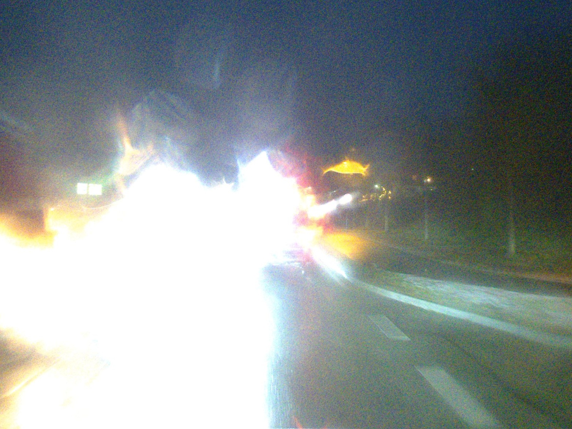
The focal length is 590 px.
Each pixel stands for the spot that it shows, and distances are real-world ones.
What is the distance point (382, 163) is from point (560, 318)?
3470cm

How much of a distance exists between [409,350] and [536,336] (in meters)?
1.90

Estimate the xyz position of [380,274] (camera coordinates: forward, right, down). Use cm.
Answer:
(1342, 214, 129)

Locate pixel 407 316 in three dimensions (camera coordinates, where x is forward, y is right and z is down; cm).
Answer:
(895, 184, 147)

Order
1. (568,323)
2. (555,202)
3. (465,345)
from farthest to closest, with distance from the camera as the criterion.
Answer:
(555,202), (568,323), (465,345)

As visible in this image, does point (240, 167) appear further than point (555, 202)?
No

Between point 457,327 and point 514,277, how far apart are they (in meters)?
6.81

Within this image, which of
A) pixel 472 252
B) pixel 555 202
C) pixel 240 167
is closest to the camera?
pixel 240 167

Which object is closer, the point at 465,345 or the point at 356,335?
the point at 465,345

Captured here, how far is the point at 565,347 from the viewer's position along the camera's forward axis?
7016 mm

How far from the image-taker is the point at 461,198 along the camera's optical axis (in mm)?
35881

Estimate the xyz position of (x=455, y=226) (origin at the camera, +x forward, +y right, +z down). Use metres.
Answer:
(32.63, 9.36, 0.64)

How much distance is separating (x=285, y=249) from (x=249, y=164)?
193cm

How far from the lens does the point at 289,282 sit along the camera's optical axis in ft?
42.6

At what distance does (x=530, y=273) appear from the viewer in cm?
1480

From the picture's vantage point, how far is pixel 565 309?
8824mm

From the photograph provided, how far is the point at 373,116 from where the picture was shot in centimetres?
4259

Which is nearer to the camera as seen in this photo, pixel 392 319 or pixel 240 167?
pixel 392 319

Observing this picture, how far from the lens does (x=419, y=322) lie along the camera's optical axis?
846 cm

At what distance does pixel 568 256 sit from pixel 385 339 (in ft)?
45.9

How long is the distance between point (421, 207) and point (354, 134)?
15758mm

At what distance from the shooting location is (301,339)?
7408mm

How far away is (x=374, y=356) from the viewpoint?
640 cm
